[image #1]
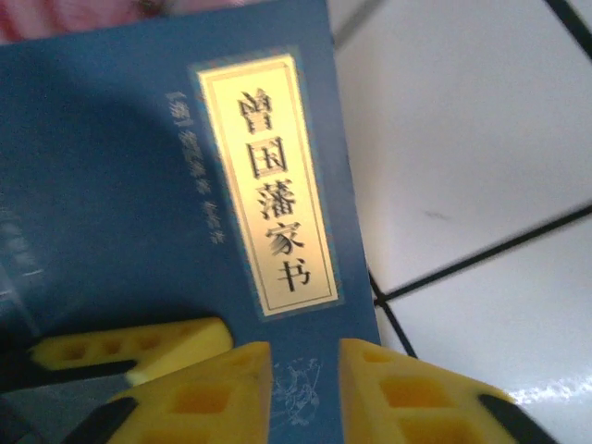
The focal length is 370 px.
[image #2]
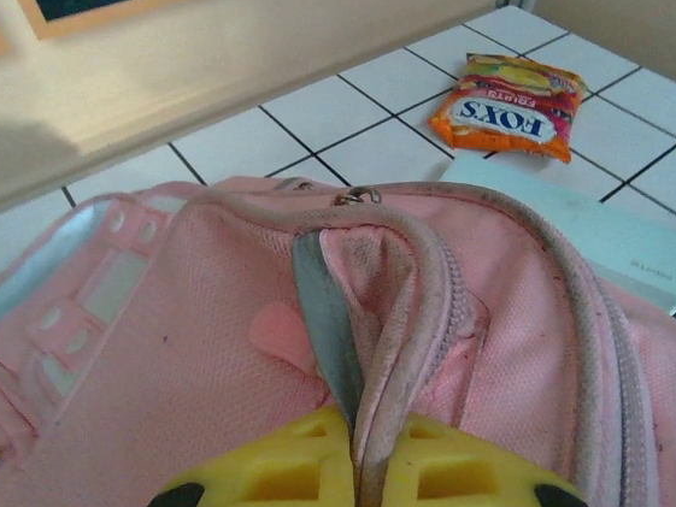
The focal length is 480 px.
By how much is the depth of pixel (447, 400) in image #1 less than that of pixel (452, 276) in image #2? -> 3.1 cm.
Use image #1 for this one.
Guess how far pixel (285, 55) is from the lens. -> Approximately 10.7 cm.
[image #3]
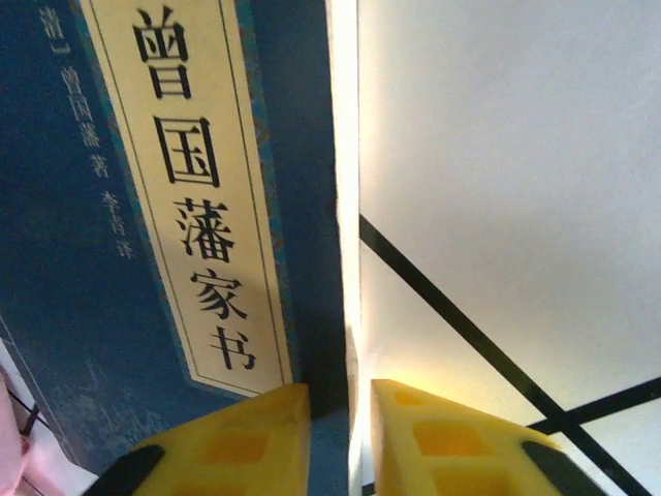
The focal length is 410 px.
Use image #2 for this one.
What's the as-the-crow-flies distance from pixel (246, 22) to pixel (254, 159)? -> Approximately 14.4 cm.
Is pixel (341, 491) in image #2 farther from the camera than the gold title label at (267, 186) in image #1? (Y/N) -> N.
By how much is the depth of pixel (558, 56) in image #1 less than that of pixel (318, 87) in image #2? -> 41.0 cm.
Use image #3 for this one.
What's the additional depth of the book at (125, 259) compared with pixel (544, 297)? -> Approximately 2.2 cm.
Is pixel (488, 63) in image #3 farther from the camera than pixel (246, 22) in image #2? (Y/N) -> N.
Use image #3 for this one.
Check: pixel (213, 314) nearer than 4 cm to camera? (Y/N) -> N.
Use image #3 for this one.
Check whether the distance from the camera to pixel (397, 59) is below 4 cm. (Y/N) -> N.
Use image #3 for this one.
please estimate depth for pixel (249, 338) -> Approximately 9.4 cm.
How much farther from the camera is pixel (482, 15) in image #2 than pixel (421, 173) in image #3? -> 55.0 cm.
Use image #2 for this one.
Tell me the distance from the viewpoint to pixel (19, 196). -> Approximately 41.5 cm.
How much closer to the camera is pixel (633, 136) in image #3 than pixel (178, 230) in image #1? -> 6.1 cm.
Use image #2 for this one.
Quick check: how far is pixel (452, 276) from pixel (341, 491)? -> Approximately 4.7 cm.
